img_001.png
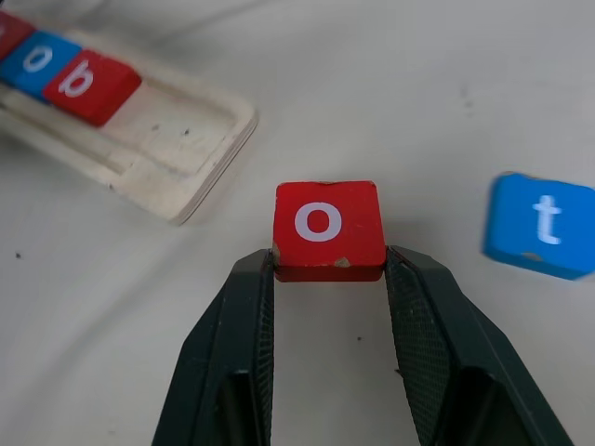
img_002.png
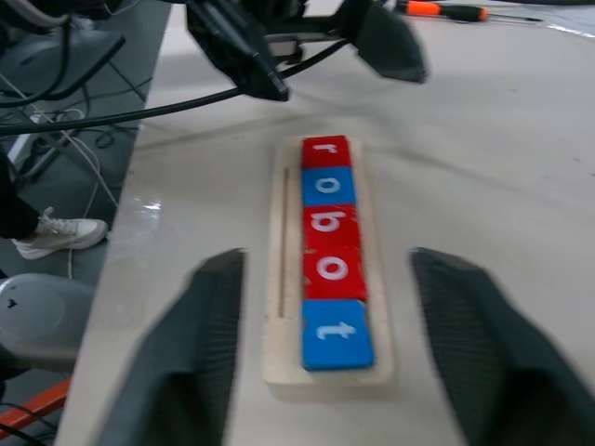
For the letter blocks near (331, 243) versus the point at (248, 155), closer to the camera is the letter blocks near (331, 243).
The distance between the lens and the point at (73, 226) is 1207 millimetres.
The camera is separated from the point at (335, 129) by 276 millimetres.
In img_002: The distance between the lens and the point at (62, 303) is 359 millimetres.
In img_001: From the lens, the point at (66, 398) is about 121 millimetres away.
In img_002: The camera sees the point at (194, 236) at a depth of 226 millimetres.
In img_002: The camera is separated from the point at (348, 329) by 171 millimetres.
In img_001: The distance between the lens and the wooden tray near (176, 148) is 153 millimetres.
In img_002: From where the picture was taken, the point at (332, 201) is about 219 millimetres away.
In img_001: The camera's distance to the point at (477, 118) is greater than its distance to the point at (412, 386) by 70 millimetres.
